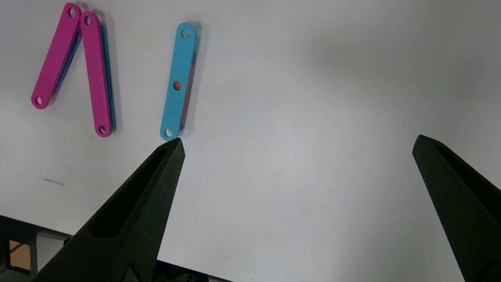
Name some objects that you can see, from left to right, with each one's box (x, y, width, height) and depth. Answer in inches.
pink plastic strip: [31, 3, 50, 106]; 12.5 in
pink plastic strip: [80, 12, 32, 125]; 12.1 in
blue plastic strip: [160, 23, 37, 118]; 11.3 in

